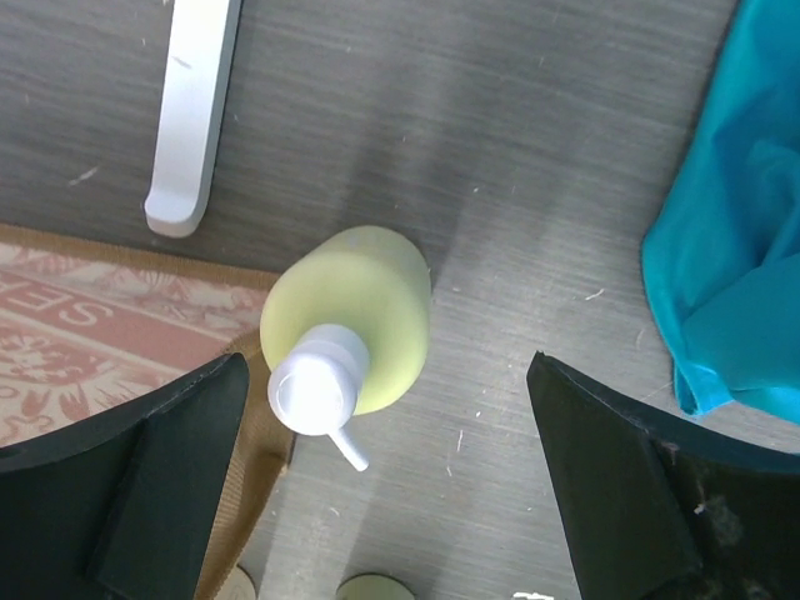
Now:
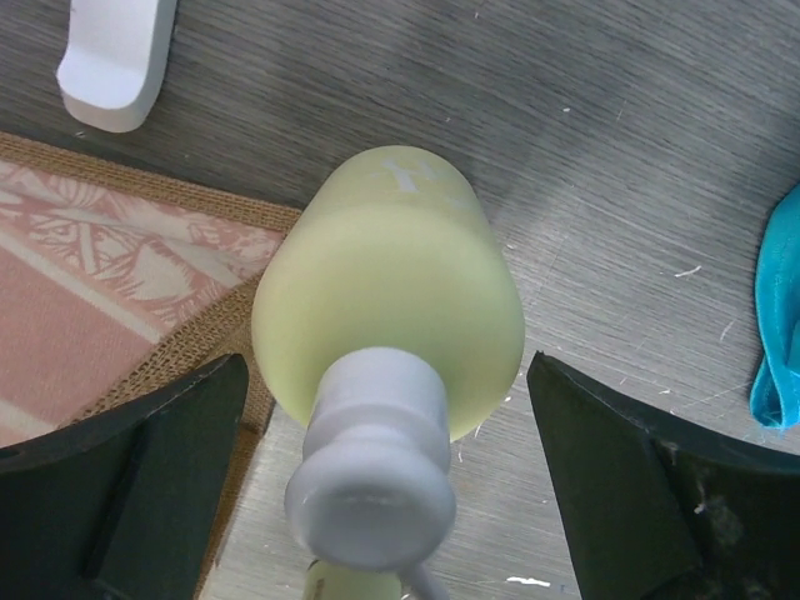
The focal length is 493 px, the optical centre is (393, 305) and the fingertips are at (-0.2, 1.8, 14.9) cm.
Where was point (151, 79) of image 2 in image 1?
[201, 200]
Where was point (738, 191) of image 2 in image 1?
[613, 231]
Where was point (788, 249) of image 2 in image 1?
[662, 269]
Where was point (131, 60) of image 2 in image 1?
[189, 192]
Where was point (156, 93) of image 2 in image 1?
[204, 209]
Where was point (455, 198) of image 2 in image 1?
[388, 249]
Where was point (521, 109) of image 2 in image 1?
[445, 193]
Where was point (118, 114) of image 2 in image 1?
[181, 224]
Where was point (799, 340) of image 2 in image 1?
[690, 338]
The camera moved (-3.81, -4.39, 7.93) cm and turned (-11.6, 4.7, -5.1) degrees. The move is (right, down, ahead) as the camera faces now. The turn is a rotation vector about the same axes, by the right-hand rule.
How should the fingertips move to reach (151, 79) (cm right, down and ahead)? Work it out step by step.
In image 1: (201, 200)
Lens distortion: small, but there's too little parallax to triangulate reliably
Depth by eye ≈ 19.2 cm
Right of the camera = (x − centre x) × depth ÷ focal length = (151 − 393) × 19.2 ÷ 493 = -9.4 cm
Down from the camera = (y − centre y) × depth ÷ focal length = (79 − 305) × 19.2 ÷ 493 = -8.8 cm
Offset = (right, down, depth) − fingertips = (-9.4, -8.8, 19.2) − (-0.2, 1.8, 14.9) = (-9.2, -10.6, 4.3) cm
If I closed now, would that point be between the fingertips? no
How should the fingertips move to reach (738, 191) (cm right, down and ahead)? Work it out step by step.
In image 1: (613, 231)
Lens distortion: small
With the camera's turn undone = (613, 231) rotated by (11.6, -4.7, 5.1) degrees = (585, 148)
Parallax in x = 585 − 738 = -153 px
Pixels from centre = 585 − 393 = 192 px
Depth = (focal length × move right − pixels from centre × move ahead) ÷ parallax = (493 × (-3.81) − 192 × 7.93) ÷ (-153) = (-1878.33 − 1522.56) ÷ (-153) = -3400.89 ÷ (-153) = 22.2 cm
Right of the camera ≈ 15.8 cm
Down from the camera ≈ -5.2 cm
Offset = (right, down, depth) − fingertips = (15.8, -5.2, 22.2) − (-0.2, 1.8, 14.9) = (16.0, -7.0, 7.3) cm
If I closed now, would that point be between the fingertips? no
